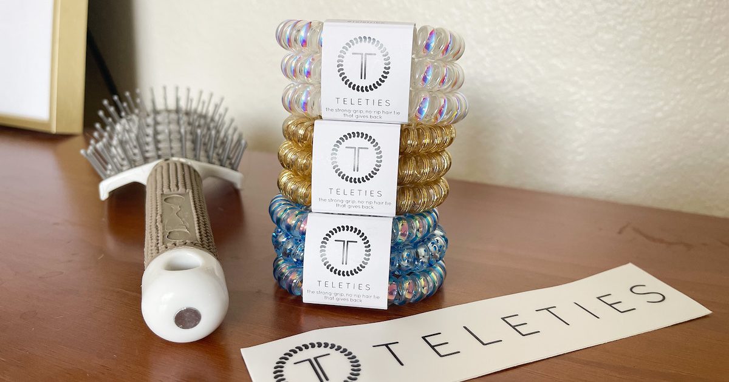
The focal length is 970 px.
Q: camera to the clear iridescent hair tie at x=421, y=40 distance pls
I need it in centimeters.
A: about 27.9 cm
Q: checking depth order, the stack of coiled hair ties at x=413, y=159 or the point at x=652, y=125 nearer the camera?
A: the stack of coiled hair ties at x=413, y=159
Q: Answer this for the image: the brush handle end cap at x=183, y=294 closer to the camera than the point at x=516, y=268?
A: yes
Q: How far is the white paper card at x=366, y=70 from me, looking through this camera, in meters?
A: about 0.277 m
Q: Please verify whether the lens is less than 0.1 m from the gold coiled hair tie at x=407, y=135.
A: no
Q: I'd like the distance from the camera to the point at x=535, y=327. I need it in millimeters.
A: about 286 mm
